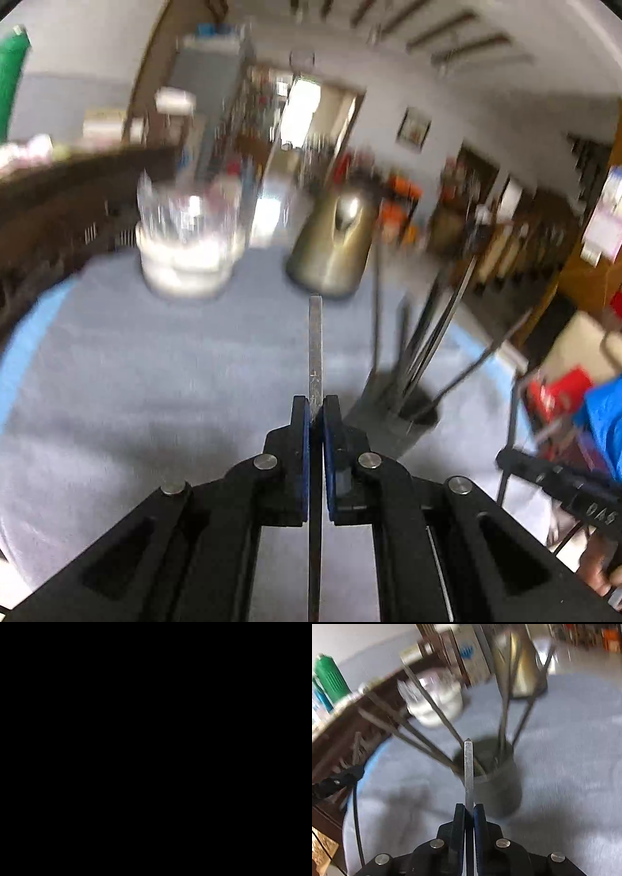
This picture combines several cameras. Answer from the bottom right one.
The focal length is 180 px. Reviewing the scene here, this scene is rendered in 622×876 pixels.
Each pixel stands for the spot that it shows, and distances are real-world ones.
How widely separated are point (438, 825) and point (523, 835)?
0.140 meters

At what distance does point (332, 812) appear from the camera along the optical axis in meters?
0.443

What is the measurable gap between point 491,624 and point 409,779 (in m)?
3.470

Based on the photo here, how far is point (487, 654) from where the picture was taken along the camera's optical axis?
2.508 metres

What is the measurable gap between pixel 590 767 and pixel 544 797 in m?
0.100

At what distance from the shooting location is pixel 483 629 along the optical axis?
236.9 centimetres

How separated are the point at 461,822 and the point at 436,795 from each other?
0.244 meters

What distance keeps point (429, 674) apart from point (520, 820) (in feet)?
1.465

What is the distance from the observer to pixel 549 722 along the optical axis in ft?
1.219

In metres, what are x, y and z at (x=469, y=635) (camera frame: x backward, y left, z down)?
(-2.071, -0.040, -1.566)

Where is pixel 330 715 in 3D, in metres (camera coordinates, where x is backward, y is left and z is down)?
(-0.629, 0.622, -0.169)

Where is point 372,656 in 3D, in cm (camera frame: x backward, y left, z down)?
(-151.6, 99.3, -101.7)

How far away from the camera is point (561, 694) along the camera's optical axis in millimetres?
448

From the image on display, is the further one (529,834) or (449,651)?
(449,651)

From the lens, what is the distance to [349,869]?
24.7cm

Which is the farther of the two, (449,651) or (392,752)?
(449,651)

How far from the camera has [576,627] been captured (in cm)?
266.3

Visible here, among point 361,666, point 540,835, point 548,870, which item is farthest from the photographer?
point 361,666

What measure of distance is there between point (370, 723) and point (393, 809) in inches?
15.30

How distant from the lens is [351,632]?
1221 mm

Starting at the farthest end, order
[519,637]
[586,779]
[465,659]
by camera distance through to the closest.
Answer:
[465,659]
[519,637]
[586,779]

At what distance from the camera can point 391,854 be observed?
256mm

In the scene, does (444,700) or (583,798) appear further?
(444,700)
